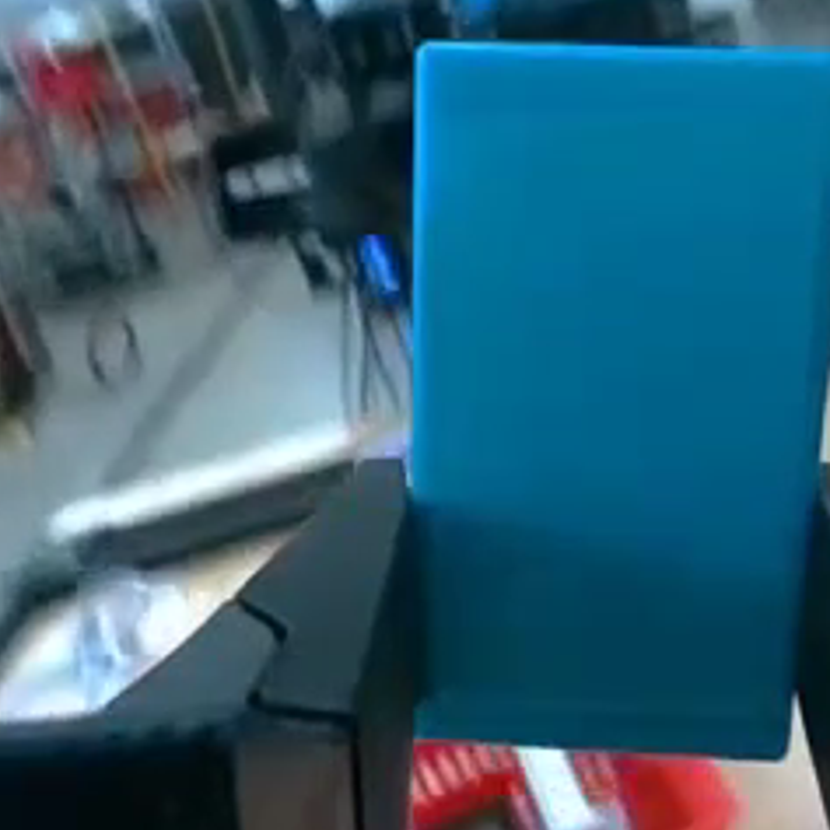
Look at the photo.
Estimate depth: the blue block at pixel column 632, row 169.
8.7 cm
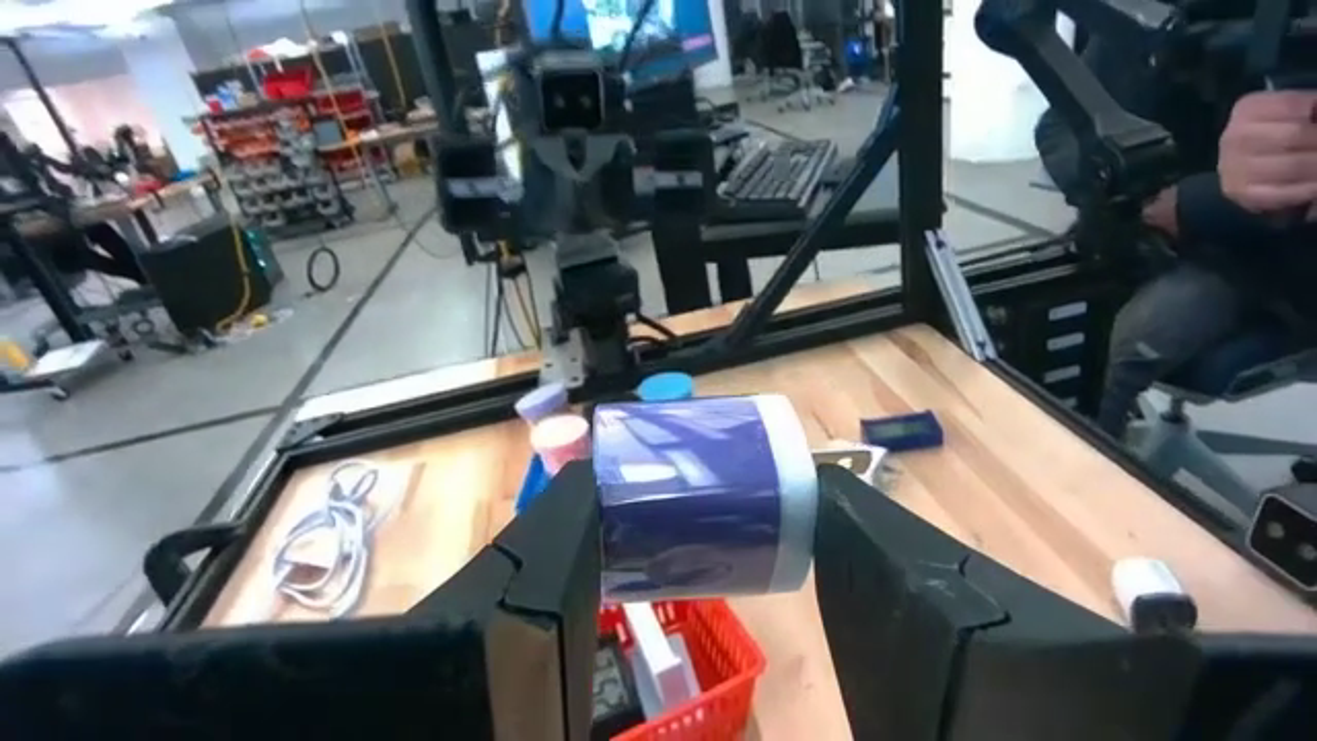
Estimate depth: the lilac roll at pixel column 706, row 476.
9.4 cm
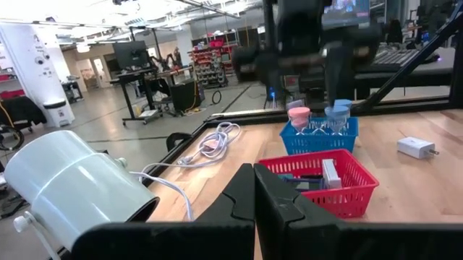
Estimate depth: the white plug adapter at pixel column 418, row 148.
42.1 cm
